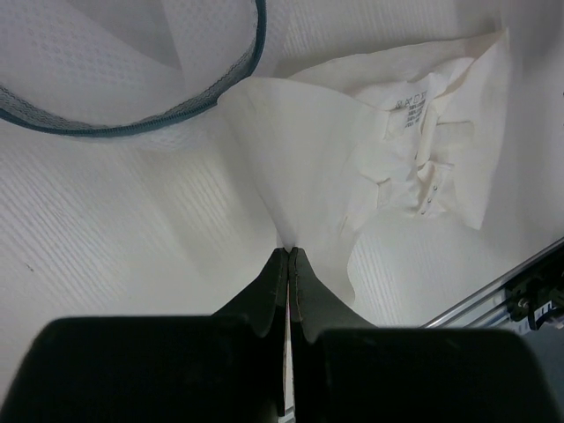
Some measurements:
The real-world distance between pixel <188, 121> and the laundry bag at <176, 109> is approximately 0.007 metres.
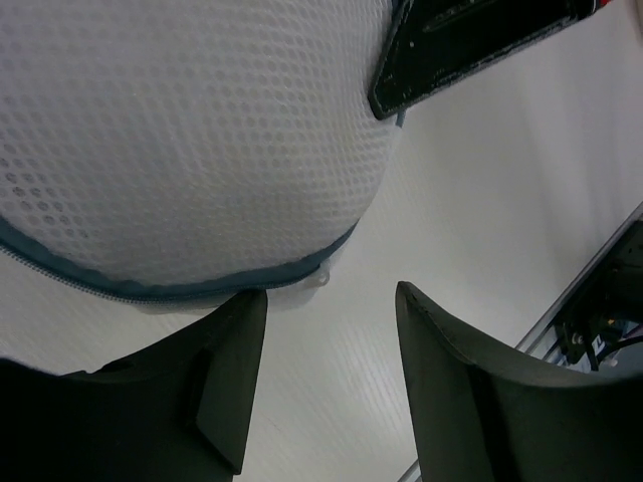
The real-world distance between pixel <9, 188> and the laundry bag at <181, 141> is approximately 0.041 metres.
